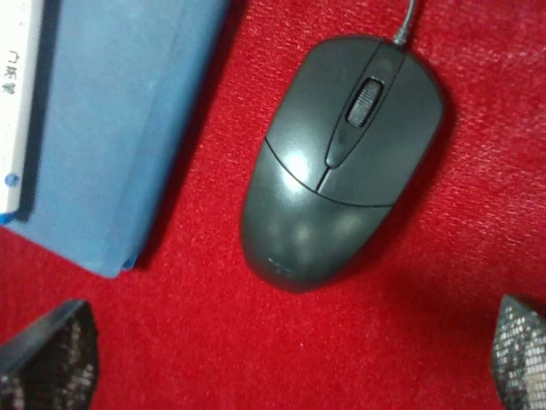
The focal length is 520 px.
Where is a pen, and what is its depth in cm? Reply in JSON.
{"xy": [20, 14], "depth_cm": 20.5}
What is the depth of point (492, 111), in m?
0.204
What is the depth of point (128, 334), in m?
0.273
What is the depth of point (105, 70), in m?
0.217
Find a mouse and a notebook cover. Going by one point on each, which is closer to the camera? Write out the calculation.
Mouse: pixel (355, 124), depth ≈ 18.9 cm
Notebook cover: pixel (116, 90), depth ≈ 21.8 cm
Compare the depths: 18.9 < 21.8
Answer: mouse
